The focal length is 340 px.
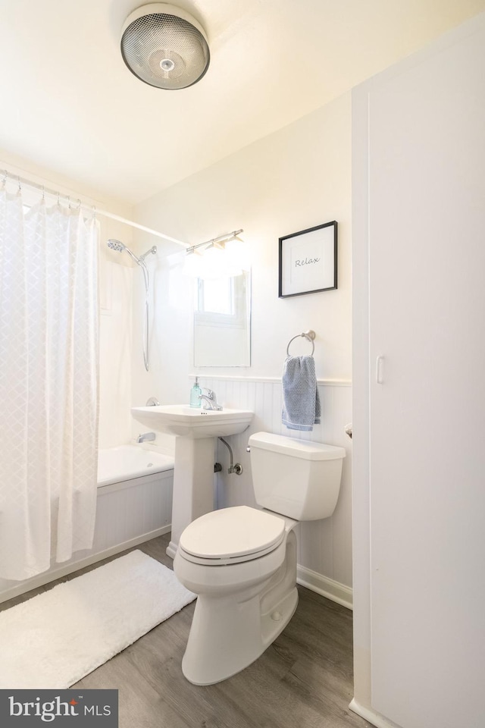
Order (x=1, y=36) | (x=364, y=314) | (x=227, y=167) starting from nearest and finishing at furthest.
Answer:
(x=364, y=314)
(x=1, y=36)
(x=227, y=167)

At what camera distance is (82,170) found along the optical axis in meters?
2.45

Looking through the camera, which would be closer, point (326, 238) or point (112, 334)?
point (326, 238)

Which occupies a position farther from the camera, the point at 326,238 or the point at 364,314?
the point at 326,238

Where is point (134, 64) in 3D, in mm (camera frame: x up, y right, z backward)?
(1321, -476, -1482)

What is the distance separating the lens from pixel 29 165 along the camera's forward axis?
2.34 m

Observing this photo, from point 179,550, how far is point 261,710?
546mm

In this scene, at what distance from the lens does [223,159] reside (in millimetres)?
2275

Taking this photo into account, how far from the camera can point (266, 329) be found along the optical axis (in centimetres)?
202

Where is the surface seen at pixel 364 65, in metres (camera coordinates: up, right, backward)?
(1.38, 0.57, -1.56)

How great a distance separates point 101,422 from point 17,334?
133 centimetres

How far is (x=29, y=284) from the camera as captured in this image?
1.66m

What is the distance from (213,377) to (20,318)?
1.14 m

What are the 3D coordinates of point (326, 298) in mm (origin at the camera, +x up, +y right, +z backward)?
(340, 438, -1745)

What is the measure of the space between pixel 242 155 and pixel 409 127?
1.43 m

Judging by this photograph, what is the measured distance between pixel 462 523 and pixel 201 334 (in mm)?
1839

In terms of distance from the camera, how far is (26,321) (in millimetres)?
1623

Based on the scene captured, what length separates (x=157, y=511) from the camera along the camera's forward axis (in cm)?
225

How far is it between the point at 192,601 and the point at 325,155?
7.62 feet

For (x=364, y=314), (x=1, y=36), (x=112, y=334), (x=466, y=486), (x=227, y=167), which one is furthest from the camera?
(x=112, y=334)

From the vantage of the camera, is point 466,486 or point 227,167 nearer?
point 466,486

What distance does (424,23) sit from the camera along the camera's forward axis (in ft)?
4.48

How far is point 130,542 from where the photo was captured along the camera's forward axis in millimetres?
2096
